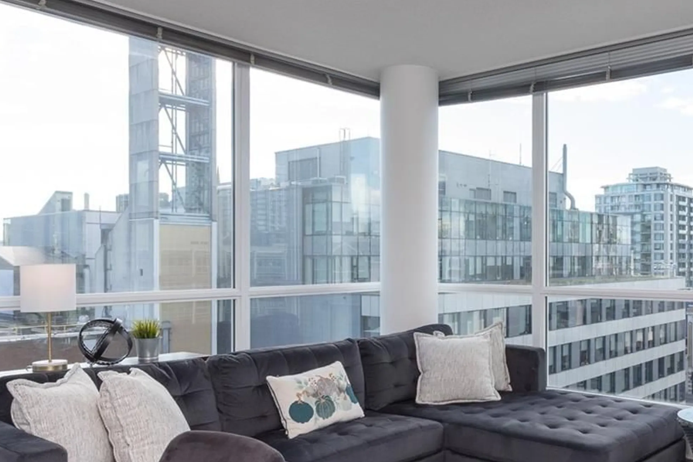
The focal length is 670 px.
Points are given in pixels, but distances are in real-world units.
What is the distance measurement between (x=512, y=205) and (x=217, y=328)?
7.36ft

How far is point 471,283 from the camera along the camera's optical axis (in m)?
5.03

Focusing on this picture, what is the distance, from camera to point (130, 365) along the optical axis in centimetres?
330

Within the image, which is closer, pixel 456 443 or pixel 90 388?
pixel 90 388

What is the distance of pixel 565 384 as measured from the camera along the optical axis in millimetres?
4429

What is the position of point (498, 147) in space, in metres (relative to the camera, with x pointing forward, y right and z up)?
(5.01, 1.15, 0.62)

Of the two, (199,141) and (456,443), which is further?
(199,141)

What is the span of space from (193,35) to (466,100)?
194cm

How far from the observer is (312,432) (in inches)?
133

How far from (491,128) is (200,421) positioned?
3055 millimetres

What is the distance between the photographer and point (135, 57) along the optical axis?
4162 mm

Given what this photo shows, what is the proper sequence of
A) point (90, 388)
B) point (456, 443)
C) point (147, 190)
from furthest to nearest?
point (147, 190)
point (456, 443)
point (90, 388)

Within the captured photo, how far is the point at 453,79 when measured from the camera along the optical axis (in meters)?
5.16

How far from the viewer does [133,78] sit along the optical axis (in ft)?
13.6

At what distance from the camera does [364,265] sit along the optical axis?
203 inches

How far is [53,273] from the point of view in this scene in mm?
3219

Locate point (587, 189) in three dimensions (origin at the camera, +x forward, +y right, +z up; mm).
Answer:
(4468, 1657, 285)

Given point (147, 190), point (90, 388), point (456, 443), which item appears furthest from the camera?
point (147, 190)

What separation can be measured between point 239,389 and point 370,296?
190cm

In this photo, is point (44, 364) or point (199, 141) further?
point (199, 141)

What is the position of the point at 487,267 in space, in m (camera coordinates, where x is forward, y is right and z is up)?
(4.97, 1.07, -0.27)

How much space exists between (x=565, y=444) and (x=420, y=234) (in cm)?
218

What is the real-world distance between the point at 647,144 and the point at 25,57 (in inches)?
138
